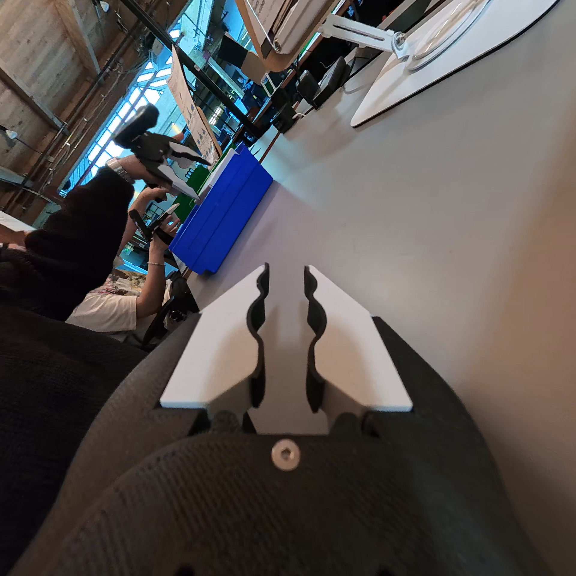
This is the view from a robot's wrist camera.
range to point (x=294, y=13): 25 cm
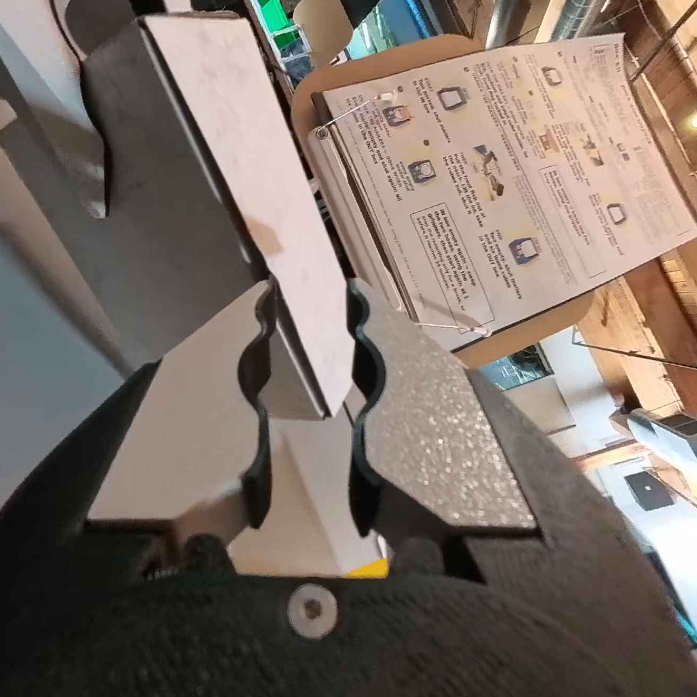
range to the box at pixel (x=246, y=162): 14 cm
